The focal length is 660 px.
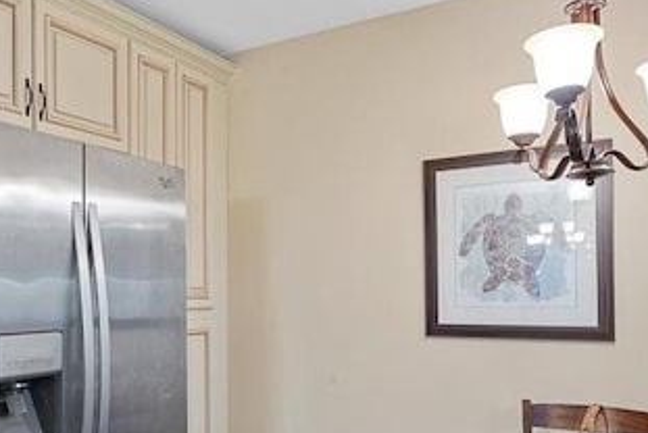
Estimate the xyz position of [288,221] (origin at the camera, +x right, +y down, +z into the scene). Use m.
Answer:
(-0.17, 0.03, 3.09)

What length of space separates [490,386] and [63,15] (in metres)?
2.12

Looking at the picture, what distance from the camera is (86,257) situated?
192 cm

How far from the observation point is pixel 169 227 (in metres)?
2.31

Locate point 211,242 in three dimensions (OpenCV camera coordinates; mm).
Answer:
(-531, 124, 3053)

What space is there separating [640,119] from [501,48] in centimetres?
57

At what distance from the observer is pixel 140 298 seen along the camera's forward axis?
7.00 ft

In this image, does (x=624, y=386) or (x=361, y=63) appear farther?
(x=361, y=63)

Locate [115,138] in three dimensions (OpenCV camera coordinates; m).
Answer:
(-0.82, -0.30, 2.55)

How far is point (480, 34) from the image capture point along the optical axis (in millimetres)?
2804

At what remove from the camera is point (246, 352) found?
311cm

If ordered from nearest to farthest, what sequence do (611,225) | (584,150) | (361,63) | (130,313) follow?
(584,150), (130,313), (611,225), (361,63)

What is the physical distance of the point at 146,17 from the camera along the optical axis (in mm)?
2807

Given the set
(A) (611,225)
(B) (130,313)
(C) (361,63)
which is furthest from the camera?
(C) (361,63)

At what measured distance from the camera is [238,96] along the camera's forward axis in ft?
10.8

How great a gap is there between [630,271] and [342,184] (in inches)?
46.0

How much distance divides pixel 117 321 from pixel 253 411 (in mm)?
1228

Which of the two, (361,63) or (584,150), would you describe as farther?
(361,63)

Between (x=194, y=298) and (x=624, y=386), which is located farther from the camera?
(x=194, y=298)

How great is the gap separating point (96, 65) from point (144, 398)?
127 cm

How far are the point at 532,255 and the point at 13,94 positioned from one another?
194 centimetres

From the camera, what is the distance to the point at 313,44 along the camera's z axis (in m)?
3.13

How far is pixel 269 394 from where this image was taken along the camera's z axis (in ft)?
9.94
